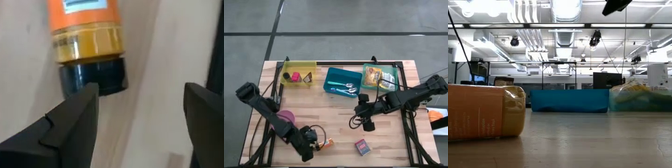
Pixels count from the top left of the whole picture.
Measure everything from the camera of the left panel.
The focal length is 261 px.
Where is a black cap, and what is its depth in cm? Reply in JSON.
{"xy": [94, 75], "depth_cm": 15.4}
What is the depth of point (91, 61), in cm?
15.4
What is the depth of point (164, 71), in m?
0.22
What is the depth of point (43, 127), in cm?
6.7
